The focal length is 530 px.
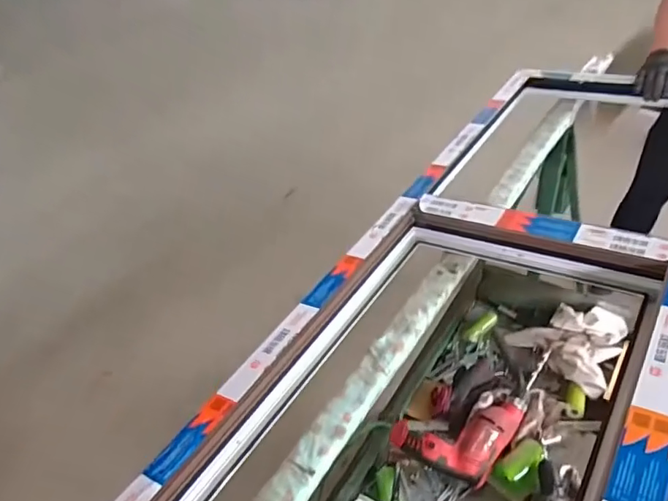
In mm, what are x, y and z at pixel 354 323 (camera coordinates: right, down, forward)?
(42, 145, 1010)

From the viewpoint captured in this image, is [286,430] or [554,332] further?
[554,332]

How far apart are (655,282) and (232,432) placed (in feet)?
2.501

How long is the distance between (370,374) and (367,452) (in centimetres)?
14.7

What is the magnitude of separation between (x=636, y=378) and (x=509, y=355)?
0.385 m

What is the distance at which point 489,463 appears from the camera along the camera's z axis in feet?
2.866

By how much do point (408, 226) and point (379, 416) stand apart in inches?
16.21

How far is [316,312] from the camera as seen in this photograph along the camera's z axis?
0.955 meters

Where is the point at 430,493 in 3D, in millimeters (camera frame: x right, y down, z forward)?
(174, 441, 896)

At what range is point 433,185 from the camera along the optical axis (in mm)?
1267

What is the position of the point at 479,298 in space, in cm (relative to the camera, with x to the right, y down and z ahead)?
(35.4, 11.9, 124.9)

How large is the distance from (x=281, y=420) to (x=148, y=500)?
23.6 centimetres

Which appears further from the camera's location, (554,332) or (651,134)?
(651,134)

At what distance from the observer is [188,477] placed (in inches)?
29.06

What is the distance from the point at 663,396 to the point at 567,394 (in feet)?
1.133

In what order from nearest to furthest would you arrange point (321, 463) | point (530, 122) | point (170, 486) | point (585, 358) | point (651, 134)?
point (170, 486) → point (321, 463) → point (585, 358) → point (530, 122) → point (651, 134)

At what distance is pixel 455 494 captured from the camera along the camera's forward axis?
0.880 m

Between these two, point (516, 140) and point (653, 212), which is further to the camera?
point (653, 212)

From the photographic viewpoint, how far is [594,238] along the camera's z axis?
37.88 inches

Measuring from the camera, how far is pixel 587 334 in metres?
1.043

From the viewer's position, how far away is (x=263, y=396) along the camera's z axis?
85.1 cm

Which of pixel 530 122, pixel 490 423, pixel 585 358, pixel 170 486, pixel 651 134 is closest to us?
pixel 170 486

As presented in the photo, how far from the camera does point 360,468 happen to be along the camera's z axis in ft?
2.950
